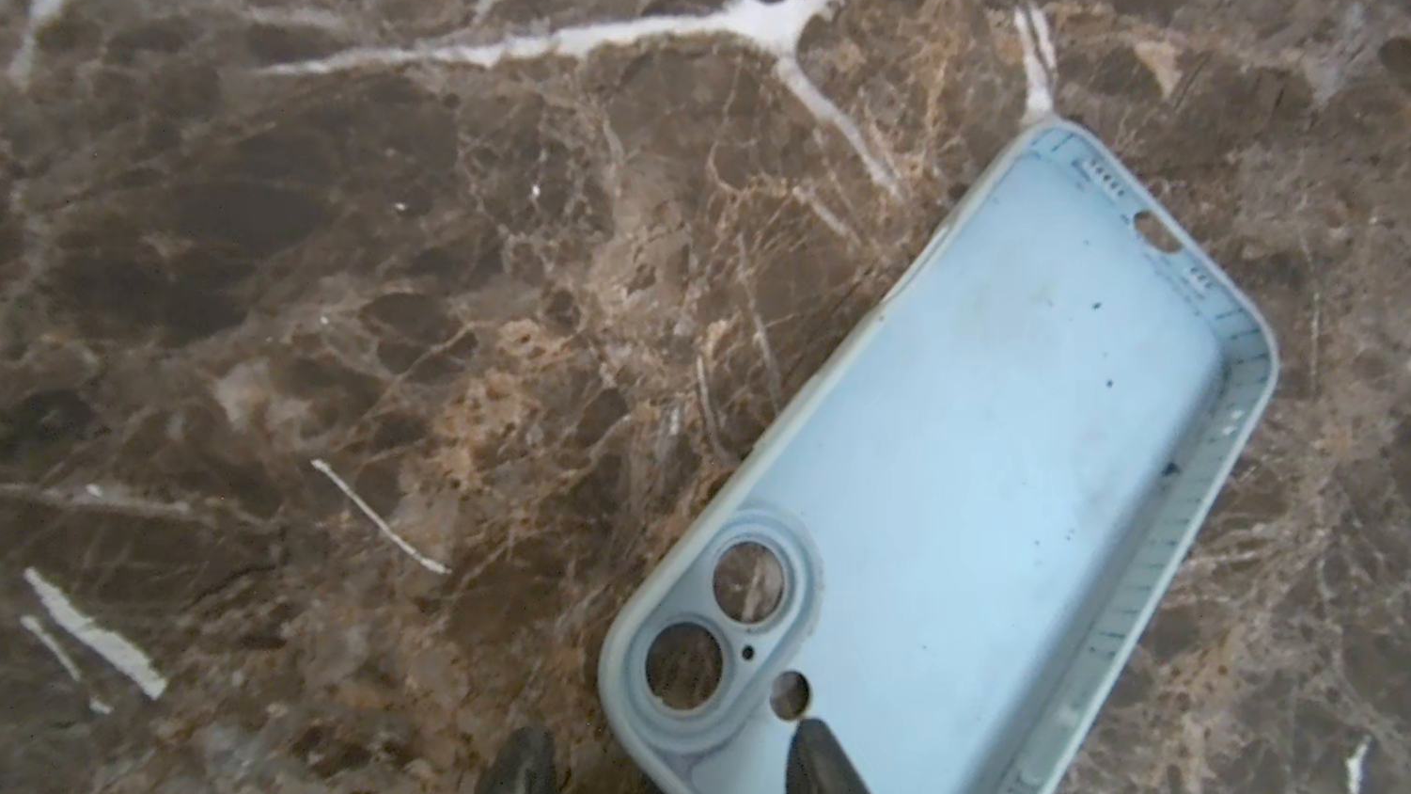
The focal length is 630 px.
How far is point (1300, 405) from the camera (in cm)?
14.7
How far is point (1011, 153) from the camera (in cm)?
13.6
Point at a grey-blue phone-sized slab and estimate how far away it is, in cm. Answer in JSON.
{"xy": [979, 486], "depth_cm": 12.5}
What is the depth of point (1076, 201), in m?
0.143
